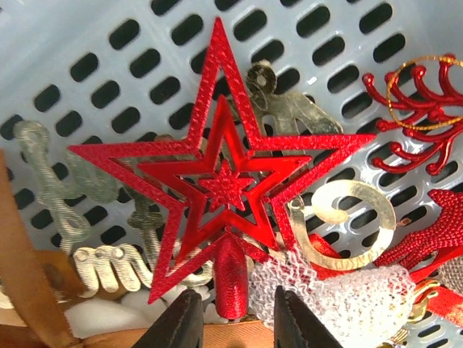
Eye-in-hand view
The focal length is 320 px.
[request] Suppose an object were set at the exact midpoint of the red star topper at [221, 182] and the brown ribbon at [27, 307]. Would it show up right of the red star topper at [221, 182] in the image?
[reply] no
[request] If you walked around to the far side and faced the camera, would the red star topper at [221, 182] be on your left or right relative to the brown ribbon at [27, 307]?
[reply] left
